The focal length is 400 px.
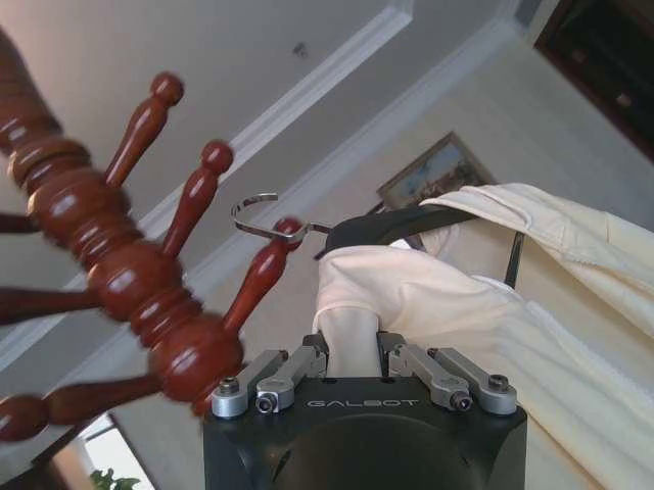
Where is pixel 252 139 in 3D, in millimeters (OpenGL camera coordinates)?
(-490, 717, -2585)

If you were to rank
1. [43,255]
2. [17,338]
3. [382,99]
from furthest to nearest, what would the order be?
[382,99] > [17,338] > [43,255]

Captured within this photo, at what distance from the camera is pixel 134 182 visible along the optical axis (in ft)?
7.333

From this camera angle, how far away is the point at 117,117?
1.792 metres

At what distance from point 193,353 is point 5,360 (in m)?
3.193

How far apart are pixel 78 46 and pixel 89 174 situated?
141.2 centimetres

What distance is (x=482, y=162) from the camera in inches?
131.55

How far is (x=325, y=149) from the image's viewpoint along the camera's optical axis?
333.1 cm

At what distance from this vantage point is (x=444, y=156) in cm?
338.0

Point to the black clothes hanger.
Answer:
(393,228)

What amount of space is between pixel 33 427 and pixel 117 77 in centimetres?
174.0

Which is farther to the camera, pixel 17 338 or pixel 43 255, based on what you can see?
pixel 17 338

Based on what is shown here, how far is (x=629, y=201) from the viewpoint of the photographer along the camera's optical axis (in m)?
3.136

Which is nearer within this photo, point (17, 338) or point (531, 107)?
point (17, 338)

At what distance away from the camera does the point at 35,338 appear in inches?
105.60

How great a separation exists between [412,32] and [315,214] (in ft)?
5.191

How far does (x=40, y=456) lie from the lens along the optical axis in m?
3.706

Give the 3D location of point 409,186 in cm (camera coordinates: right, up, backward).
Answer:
(67.6, 54.5, -340.4)
